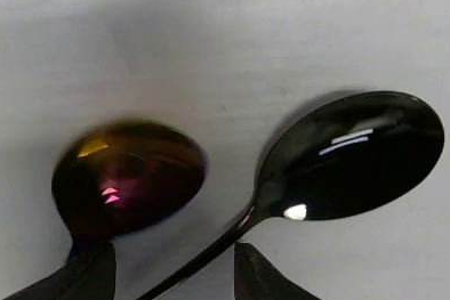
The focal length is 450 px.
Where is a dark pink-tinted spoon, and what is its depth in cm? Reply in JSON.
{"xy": [127, 177], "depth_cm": 12.6}
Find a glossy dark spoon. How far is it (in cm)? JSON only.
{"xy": [352, 157], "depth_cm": 12.9}
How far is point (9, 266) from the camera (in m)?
0.151
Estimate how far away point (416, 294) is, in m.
0.168
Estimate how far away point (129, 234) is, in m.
0.149
